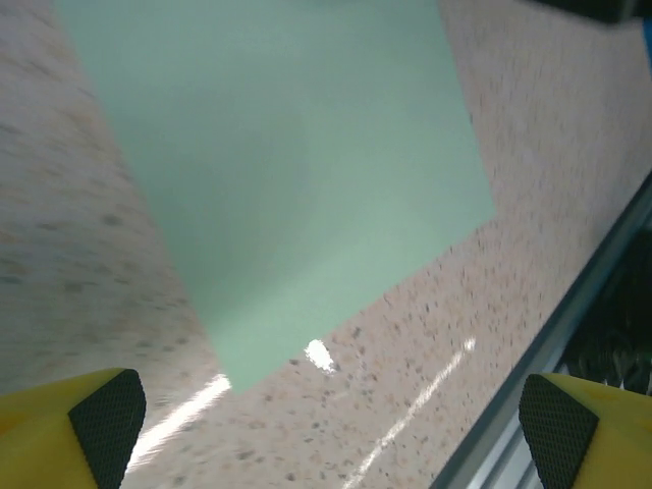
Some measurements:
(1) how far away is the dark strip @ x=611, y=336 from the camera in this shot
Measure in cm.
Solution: 31 cm
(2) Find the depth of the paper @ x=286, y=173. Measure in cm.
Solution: 16 cm
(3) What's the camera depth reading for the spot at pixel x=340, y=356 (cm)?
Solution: 18 cm
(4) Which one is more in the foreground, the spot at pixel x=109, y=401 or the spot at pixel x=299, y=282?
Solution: the spot at pixel x=109, y=401
